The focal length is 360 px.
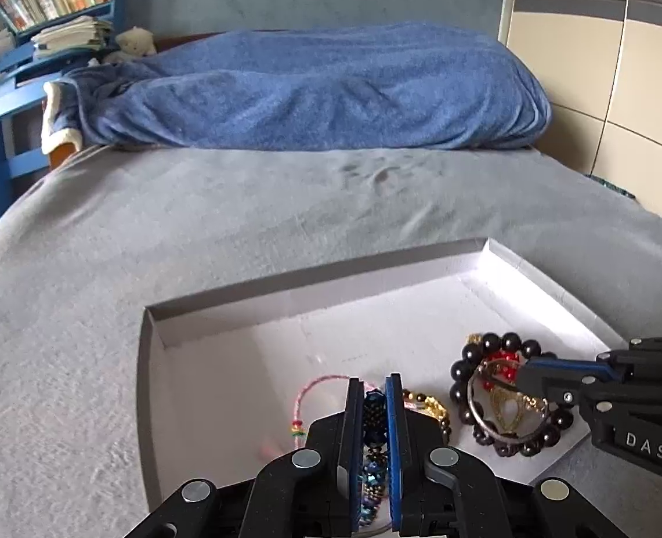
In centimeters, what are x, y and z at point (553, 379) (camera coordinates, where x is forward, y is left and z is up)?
(15.0, -11.2, -5.5)

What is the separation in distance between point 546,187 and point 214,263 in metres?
0.658

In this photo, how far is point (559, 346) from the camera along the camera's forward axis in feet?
0.762

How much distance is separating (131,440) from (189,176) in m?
0.483

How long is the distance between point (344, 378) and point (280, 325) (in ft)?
0.213

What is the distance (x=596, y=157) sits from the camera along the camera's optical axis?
1.174 meters

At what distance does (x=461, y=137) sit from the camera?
831mm

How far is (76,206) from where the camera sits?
447 millimetres

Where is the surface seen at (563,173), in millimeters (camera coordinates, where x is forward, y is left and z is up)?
(751, -580, 259)

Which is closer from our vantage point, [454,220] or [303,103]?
[454,220]

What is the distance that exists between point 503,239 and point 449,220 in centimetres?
7.4

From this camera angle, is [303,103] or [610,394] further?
[303,103]

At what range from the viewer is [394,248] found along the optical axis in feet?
1.213

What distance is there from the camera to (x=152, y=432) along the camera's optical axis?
5.73 inches

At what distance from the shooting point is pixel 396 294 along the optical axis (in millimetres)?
284

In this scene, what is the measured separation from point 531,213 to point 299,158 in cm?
45.1

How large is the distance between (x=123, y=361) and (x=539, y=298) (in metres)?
0.325

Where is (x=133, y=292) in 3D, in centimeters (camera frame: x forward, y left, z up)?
(28.6, 17.9, -1.7)

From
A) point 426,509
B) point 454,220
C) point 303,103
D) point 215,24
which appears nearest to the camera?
point 426,509

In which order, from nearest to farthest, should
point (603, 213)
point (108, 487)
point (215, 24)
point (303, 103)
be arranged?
1. point (108, 487)
2. point (603, 213)
3. point (303, 103)
4. point (215, 24)

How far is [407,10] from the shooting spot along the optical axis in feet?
4.581

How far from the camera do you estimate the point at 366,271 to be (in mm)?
270

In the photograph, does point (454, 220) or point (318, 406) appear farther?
point (454, 220)
